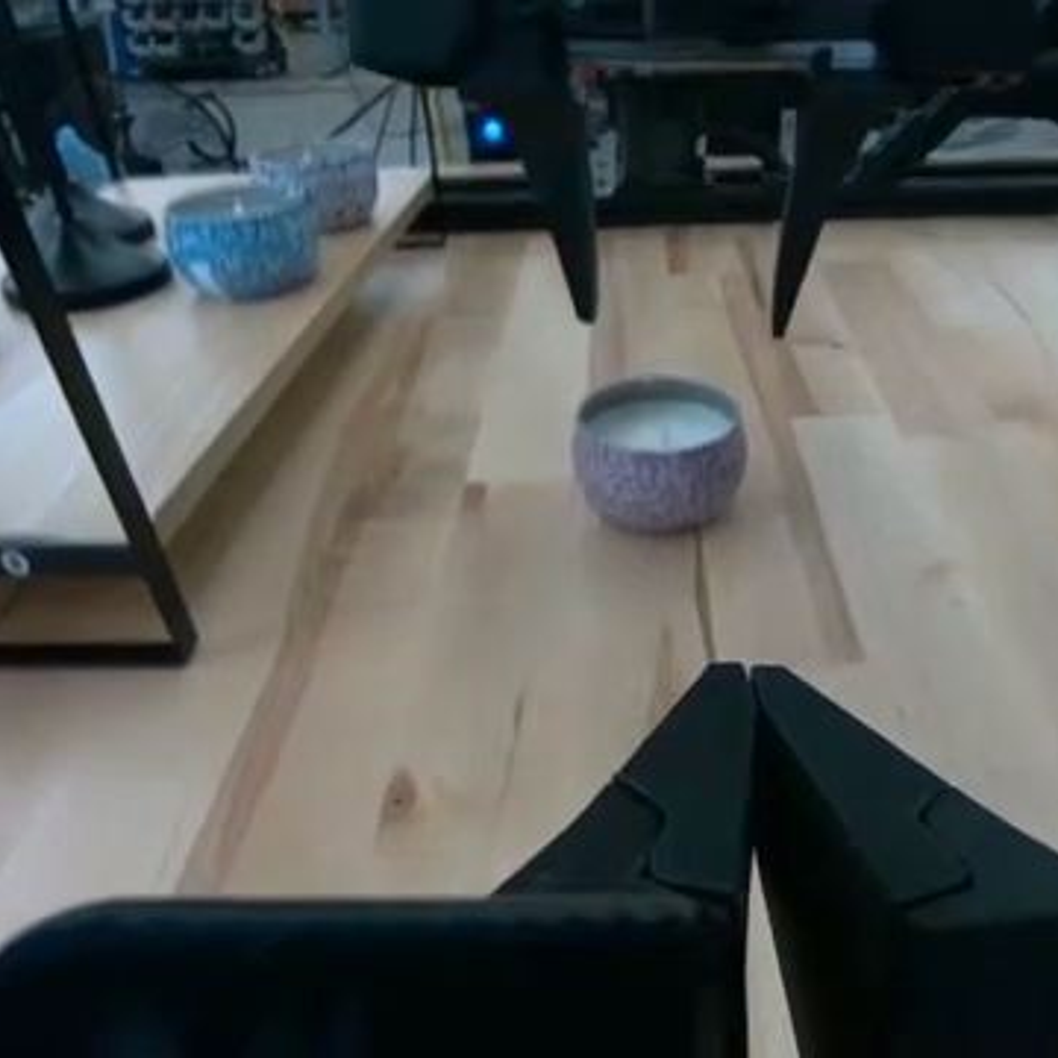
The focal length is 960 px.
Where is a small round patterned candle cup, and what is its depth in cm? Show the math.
Location: (659, 445)
Endpoints: (574, 455), (745, 455)
Apparent size = 745 − 574 = 171 px
Actual size ≈ 5.9 cm
Distance from the camera = focal length × actual size / apparent size = 960 × 5.9 / 171 = 33.1 cm
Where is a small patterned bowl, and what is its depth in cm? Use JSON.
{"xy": [239, 230], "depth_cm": 39.1}
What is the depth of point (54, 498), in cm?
27.7
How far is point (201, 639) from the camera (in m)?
0.293
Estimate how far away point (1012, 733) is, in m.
0.255
